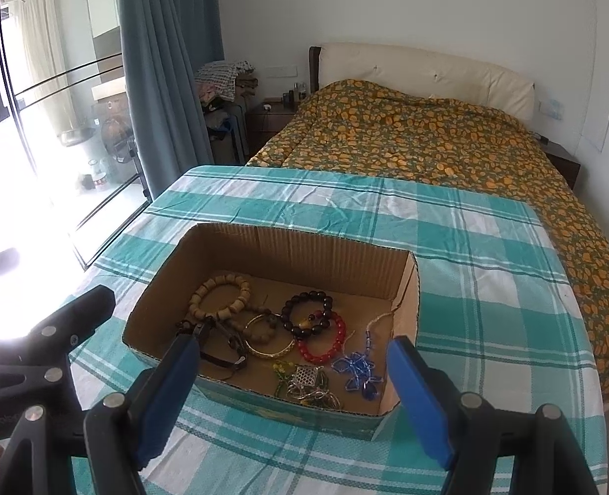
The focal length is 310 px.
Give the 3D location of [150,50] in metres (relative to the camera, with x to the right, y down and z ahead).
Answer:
(-0.840, -1.108, 1.276)

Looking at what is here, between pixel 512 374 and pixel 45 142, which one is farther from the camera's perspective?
pixel 45 142

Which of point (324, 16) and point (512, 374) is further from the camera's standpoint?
point (324, 16)

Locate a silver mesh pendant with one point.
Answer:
[305,377]

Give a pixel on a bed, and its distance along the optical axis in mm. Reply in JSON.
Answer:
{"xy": [446, 145], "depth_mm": 1522}

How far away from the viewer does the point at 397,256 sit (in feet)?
1.136

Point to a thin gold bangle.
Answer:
[270, 346]

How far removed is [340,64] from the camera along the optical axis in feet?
6.249

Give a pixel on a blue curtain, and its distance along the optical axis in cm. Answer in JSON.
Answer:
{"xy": [168, 51], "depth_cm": 137.6}

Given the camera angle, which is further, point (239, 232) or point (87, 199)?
point (87, 199)

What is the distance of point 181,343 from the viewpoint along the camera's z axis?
0.350ft

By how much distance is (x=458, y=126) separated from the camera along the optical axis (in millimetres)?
1647

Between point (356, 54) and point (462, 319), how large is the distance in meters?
2.077

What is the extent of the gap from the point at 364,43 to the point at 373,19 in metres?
0.208

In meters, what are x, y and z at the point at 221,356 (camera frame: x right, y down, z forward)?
(-0.097, 0.130, 0.337)

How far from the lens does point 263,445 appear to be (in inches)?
10.26

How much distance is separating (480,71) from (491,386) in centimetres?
217.4

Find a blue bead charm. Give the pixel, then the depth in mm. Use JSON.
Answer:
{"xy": [359, 371], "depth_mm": 311}

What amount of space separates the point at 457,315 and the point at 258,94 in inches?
97.77

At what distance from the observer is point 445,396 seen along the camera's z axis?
8.2 cm

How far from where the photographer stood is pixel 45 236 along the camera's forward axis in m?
1.394

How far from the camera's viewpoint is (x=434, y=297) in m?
0.399

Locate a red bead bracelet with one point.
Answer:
(322,340)
